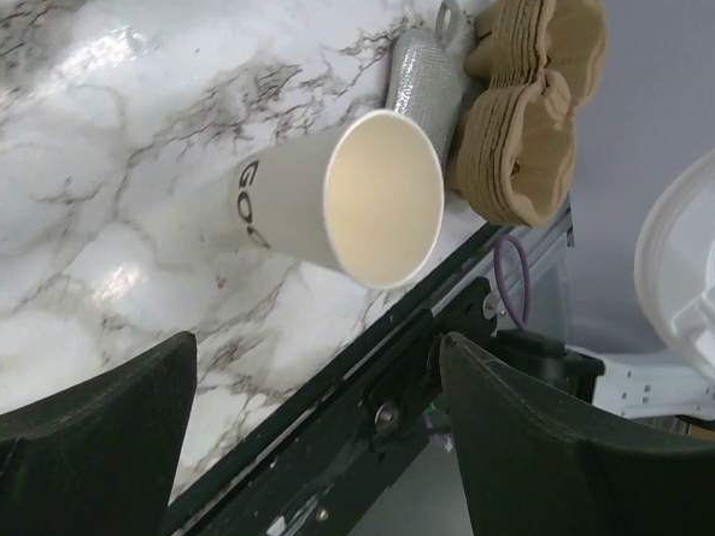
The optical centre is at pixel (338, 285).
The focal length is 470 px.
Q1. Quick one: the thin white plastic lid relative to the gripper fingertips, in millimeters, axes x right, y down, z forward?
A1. [105, -28, -12]

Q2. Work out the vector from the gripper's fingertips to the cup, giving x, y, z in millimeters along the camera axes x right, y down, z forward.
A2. [12, -66, 112]

